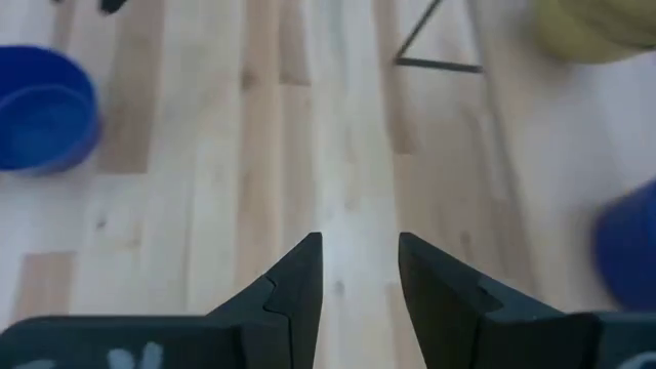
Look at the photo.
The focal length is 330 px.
- Before approaching the blue bowl at (48, 104), how far must I move horizontally and vertically to be lined up? (Unit: centimeters)
- 28.4 centimetres to the left; 1.8 centimetres up
- What's the approach distance from the fingertips to the blue bowl at (48, 104)? (Unit: centimeters)
- 23.0 centimetres
